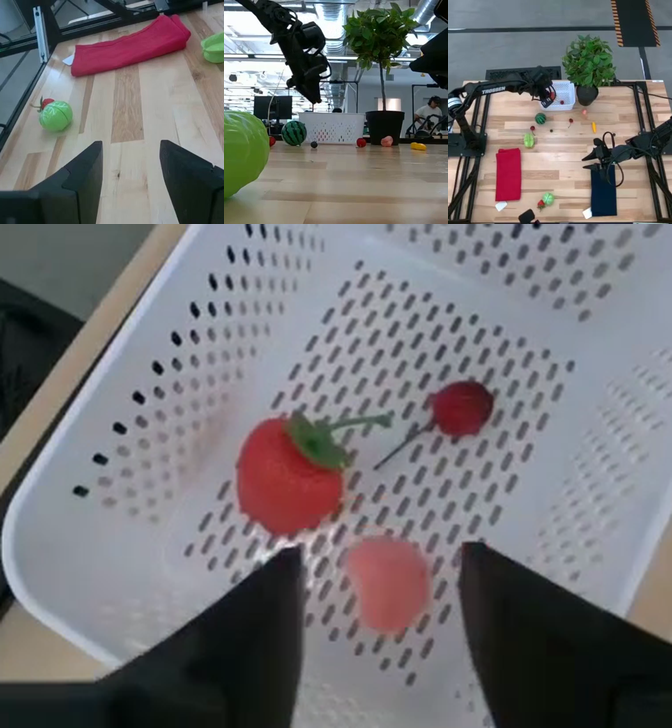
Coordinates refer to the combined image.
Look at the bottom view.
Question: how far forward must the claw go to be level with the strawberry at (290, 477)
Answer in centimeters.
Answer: 8.9

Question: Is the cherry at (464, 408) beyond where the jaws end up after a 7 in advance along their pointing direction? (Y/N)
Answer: N

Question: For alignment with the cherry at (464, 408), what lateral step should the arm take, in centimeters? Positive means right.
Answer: 4.3

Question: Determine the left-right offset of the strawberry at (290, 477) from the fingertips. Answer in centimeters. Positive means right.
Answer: -2.3

